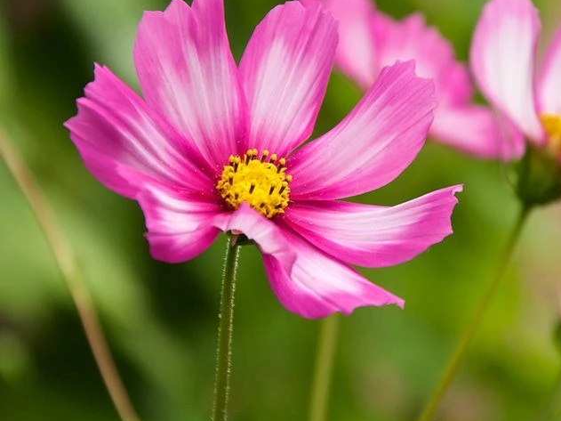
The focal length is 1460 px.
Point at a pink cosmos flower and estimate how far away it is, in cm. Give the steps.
Location: (258, 153)
Edge pixels: (95, 68), (442, 238)
Size in the image = √((442 − 95)² + (238 − 68)²) = 386 px
Real size ≈ 7.4 cm
Depth = focal length × real size / size in the image = 1460 × 7.4 / 386 = 28.0 cm
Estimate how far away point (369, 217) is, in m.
0.284
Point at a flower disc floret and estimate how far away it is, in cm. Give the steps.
Location: (256, 182)
Edge pixels: (222, 174), (288, 190)
Size in the image = √((288 − 222)² + (190 − 174)²) = 68 px
Real size ≈ 1.3 cm
Depth = focal length × real size / size in the image = 1460 × 1.3 / 68 = 27.9 cm
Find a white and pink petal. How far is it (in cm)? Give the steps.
Location: (306, 271)
Edge pixels: (219, 217), (402, 306)
Size in the image = √((402 − 219)² + (306 − 217)²) = 203 px
Real size ≈ 3.7 cm
Depth = focal length × real size / size in the image = 1460 × 3.7 / 203 = 26.6 cm
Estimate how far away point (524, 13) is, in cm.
34.7
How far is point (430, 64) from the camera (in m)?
0.423
